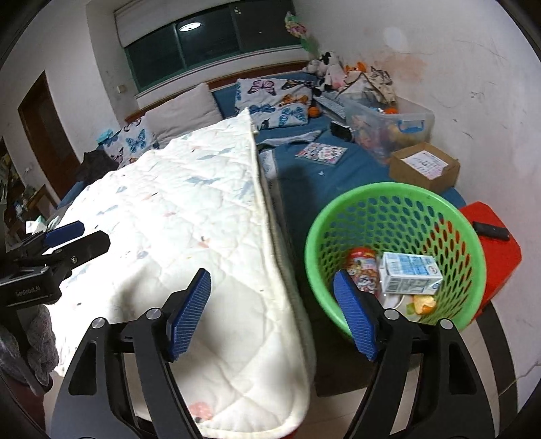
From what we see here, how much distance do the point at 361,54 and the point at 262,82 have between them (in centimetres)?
77.1

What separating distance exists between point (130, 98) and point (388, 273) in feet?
8.955

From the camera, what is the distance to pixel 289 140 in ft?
3.702

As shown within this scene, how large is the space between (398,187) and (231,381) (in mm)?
360

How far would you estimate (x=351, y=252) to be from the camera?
36.6cm

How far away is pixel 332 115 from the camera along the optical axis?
1269 mm

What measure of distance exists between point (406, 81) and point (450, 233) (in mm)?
915

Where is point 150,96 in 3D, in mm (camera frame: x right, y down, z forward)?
(-1443, -1440, 1858)

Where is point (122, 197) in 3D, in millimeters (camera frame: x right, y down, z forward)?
(-382, -51, 429)

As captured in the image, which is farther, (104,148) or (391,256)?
(104,148)

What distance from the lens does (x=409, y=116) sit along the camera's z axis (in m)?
0.628

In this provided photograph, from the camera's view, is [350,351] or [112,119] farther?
[112,119]

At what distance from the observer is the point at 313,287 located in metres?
0.222

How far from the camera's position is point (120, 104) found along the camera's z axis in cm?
151.5

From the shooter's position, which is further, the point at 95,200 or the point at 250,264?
the point at 95,200

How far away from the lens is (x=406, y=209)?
1.049 ft

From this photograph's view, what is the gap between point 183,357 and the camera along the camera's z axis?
152mm
